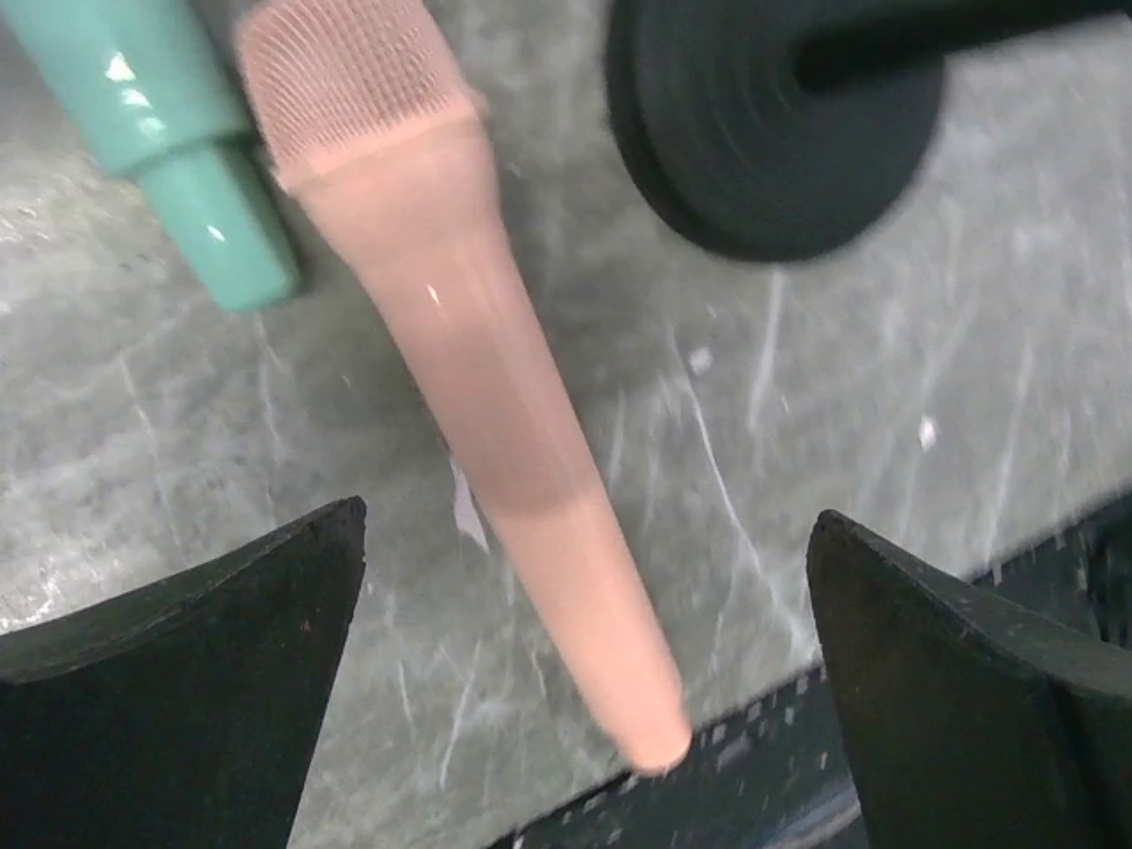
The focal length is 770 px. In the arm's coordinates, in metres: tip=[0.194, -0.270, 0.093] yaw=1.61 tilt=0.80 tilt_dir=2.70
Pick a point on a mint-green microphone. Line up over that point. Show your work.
Mint-green microphone: pixel (119, 52)
Where the gripper would land: (509, 463)
Error right in the image ≈ -0.076 m
Error up in the image ≈ 0.088 m
Image right, in the arm's axes = (cos(yaw), sin(yaw)) = (cos(1.61), sin(1.61)) = (-0.039, 0.999)
Image up, in the arm's axes = (-sin(yaw), cos(yaw)) = (-0.999, -0.039)
Move = error right * image right + error up * image up = -0.076 * (-0.039, 0.999) + 0.088 * (-0.999, -0.039) = (-0.085, -0.079) m
New position = tip + move = (0.194, -0.270) + (-0.085, -0.079) = (0.109, -0.349) m
Length of the move = sqrt((-0.085)^2 + (-0.079)^2) = 0.116 m
Lined up before the move (within 0.02 m)? 0.116 >= 0.02, so no
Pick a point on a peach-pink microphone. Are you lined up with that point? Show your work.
Peach-pink microphone: pixel (365, 98)
Where the gripper would land: (509, 463)
Error right in the image ≈ -0.032 m
Error up in the image ≈ 0.080 m
Image right, in the arm's axes = (cos(yaw), sin(yaw)) = (cos(1.61), sin(1.61)) = (-0.039, 0.999)
Image up, in the arm's axes = (-sin(yaw), cos(yaw)) = (-0.999, -0.039)
Move = error right * image right + error up * image up = -0.032 * (-0.039, 0.999) + 0.080 * (-0.999, -0.039) = (-0.079, -0.035) m
New position = tip + move = (0.194, -0.270) + (-0.079, -0.035) = (0.115, -0.305) m
Length of the move = sqrt((-0.079)^2 + (-0.035)^2) = 0.086 m
Lined up (within 0.02 m)? 0.086 >= 0.02, so no
